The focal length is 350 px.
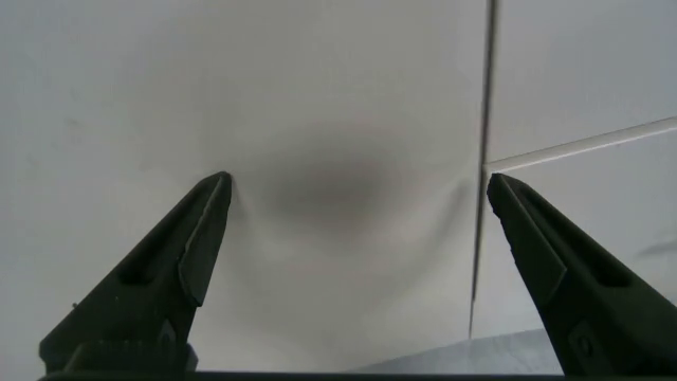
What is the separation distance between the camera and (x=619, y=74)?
0.135 metres

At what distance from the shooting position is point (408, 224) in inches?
6.66

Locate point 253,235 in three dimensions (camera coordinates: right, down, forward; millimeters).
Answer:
(-39, 22, 162)

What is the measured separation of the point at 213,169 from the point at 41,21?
67 mm

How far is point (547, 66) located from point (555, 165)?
5.1 centimetres

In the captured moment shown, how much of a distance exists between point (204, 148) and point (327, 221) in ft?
0.208

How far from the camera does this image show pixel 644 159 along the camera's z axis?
163 mm

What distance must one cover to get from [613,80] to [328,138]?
11.7 cm

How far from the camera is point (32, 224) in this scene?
0.477 ft

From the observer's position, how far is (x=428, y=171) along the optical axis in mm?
150

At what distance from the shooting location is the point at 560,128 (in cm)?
14.8

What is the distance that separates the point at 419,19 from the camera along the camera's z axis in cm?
11.3

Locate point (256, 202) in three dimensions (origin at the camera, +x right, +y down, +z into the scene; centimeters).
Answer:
(-3.5, 0.6, 15.0)

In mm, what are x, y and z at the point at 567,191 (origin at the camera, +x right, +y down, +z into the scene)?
(116, 1, 171)

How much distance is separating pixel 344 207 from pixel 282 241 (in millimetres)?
36

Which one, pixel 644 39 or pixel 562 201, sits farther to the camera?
pixel 562 201

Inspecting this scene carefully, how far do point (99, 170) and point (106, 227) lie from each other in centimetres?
3.1

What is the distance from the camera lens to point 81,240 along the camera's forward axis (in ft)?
0.501

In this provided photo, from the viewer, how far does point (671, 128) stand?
0.152 meters
